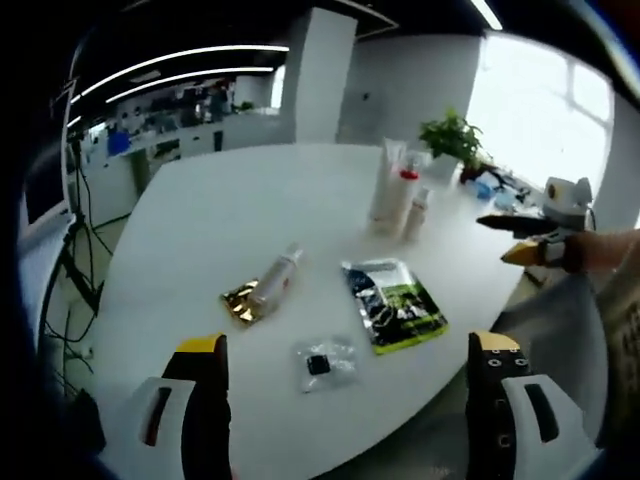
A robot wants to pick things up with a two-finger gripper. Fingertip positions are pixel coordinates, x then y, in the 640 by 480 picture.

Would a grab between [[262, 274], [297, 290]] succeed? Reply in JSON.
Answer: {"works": true}

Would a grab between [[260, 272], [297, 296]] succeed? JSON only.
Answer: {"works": true}

